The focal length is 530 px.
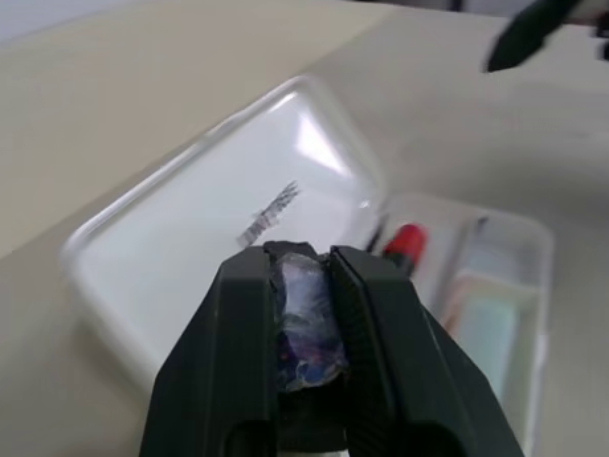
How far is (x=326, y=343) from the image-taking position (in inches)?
3.03

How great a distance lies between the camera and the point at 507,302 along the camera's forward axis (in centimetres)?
24.3

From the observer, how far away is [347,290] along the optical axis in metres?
0.08

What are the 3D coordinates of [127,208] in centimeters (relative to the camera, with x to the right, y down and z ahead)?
(-6.1, -0.7, 17.7)

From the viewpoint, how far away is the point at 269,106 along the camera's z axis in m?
0.24

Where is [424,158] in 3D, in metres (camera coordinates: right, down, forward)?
(0.081, -0.048, 0.361)

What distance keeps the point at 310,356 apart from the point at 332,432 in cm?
1.3

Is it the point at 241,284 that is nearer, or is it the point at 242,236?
the point at 241,284

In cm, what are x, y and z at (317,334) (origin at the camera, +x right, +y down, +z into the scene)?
(0.2, 1.6, 7.8)

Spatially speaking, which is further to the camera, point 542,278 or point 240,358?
point 542,278

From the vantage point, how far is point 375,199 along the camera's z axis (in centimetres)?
30.0

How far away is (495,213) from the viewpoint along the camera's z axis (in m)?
0.30

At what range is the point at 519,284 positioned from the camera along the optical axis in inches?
9.96

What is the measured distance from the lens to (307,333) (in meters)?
0.08

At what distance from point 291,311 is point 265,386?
22mm

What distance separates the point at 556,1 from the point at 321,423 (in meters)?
0.30

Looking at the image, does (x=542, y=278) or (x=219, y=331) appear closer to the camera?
(x=219, y=331)

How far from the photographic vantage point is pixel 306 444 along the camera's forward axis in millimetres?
79

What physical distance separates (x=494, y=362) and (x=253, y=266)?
16.8cm

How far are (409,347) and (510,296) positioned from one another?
0.649 feet

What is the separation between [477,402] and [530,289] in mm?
206
